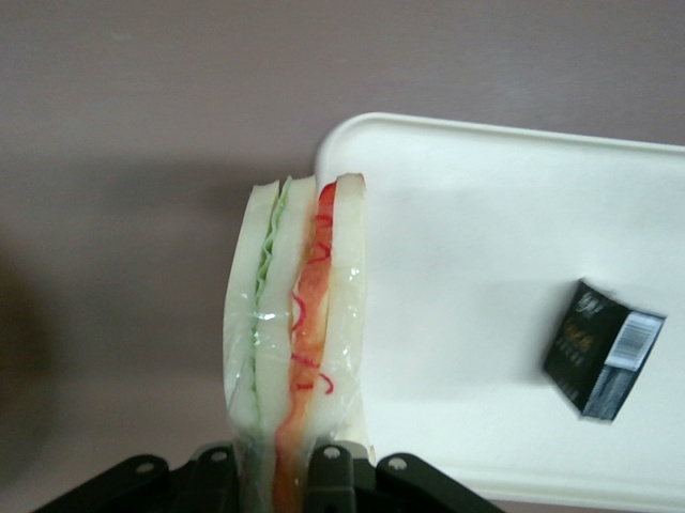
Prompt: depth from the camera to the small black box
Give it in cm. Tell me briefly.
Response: 24.7 cm.

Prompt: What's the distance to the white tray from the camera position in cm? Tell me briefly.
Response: About 27.4 cm.

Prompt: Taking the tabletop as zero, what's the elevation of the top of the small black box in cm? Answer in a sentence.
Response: Its top is 5.3 cm up.

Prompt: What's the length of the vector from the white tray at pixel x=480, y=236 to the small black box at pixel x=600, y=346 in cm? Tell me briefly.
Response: approx 9.7 cm

